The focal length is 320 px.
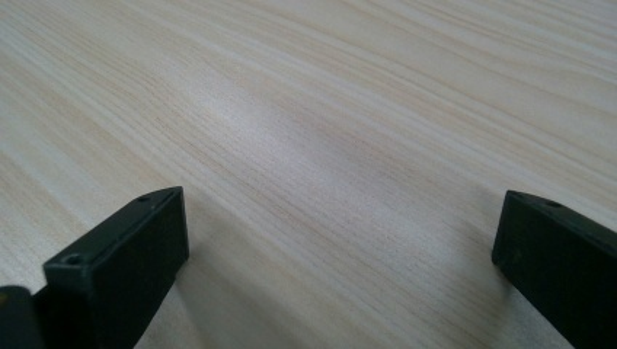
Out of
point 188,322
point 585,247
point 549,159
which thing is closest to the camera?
point 585,247

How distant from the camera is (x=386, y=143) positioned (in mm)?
123

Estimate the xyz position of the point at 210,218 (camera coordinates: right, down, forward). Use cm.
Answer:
(-3.4, 1.6, 11.0)

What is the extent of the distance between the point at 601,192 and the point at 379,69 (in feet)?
0.312

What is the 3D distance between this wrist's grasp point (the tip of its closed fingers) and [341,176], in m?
0.008

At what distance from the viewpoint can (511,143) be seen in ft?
0.402

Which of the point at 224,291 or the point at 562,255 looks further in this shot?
the point at 224,291

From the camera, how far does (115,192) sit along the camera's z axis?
0.378 ft

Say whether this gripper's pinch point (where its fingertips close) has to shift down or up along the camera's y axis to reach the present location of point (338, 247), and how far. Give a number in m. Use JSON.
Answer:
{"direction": "down", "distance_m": 0.018}

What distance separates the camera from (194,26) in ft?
0.502

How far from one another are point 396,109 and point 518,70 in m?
0.060

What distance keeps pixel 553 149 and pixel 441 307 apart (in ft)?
0.255

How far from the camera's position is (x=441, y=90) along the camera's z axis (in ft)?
0.440

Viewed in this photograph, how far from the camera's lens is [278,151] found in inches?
4.80

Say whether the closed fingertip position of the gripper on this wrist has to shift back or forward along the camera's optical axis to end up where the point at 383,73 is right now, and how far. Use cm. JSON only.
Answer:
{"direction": "forward", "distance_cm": 2.6}

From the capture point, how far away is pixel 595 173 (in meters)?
0.116

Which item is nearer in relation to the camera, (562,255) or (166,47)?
(562,255)

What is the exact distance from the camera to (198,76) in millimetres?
139

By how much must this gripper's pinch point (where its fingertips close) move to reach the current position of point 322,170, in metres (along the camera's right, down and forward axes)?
(-0.003, -0.008, 0.006)

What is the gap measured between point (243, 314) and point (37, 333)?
2.40 inches

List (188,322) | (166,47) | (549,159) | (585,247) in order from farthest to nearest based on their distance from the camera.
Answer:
(166,47) → (549,159) → (188,322) → (585,247)

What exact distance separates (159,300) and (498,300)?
0.320ft

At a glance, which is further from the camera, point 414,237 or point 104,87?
point 104,87

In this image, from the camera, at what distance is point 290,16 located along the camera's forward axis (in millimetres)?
155

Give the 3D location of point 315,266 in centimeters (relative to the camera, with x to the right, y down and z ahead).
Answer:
(0.2, 3.0, 10.3)

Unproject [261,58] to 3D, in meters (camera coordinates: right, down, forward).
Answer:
(-0.021, -0.052, 0.143)
